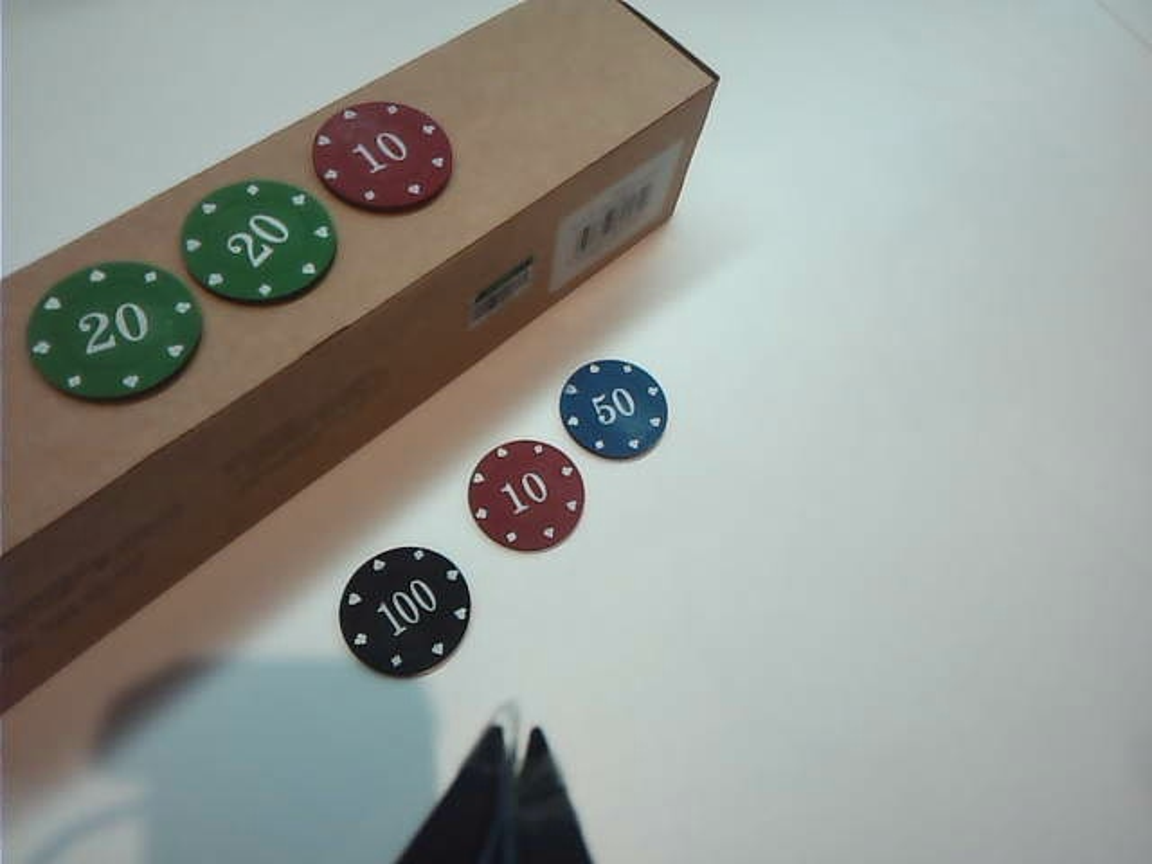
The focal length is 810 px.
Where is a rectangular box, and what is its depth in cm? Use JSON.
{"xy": [569, 107], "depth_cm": 25.5}
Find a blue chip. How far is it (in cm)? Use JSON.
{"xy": [614, 405], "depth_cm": 28.9}
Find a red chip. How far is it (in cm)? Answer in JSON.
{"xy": [382, 153], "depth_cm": 23.2}
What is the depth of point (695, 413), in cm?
29.4
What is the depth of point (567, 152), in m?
0.248
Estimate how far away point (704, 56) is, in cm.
37.0
